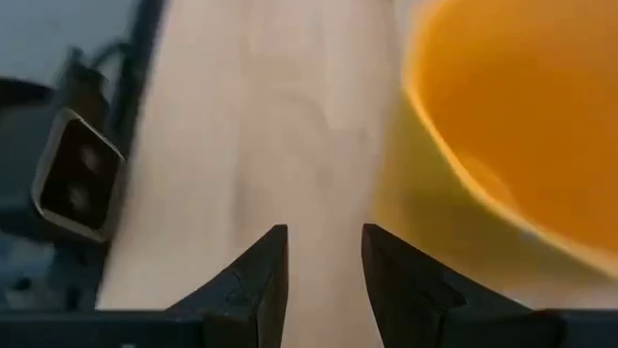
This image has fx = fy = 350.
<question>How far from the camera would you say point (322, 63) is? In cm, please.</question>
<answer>Somewhere near 19.8 cm.</answer>
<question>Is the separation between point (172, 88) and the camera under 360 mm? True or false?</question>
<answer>True.</answer>
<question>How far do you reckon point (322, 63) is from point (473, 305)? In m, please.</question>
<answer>My estimate is 0.165 m.</answer>
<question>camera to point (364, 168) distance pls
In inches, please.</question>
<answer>Roughly 6.8 in from the viewpoint.</answer>
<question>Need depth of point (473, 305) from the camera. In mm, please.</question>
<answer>The depth is 59 mm.</answer>
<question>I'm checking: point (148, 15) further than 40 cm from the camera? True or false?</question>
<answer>False.</answer>
